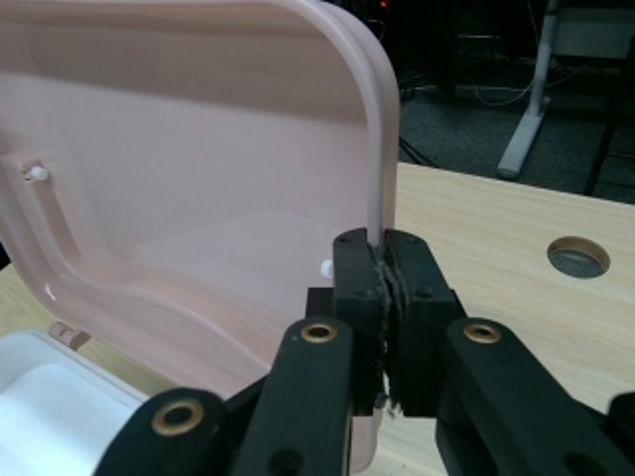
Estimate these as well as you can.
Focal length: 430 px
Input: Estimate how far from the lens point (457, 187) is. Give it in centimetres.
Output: That's 45.6 centimetres.
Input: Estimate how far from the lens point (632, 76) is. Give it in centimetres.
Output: That's 94.7 centimetres.
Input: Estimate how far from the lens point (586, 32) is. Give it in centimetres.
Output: That's 130.0 centimetres.
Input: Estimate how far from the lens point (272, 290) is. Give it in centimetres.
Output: That's 18.3 centimetres.
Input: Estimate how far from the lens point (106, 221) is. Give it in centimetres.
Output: That's 22.3 centimetres.
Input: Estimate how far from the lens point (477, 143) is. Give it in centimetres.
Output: That's 156.1 centimetres.
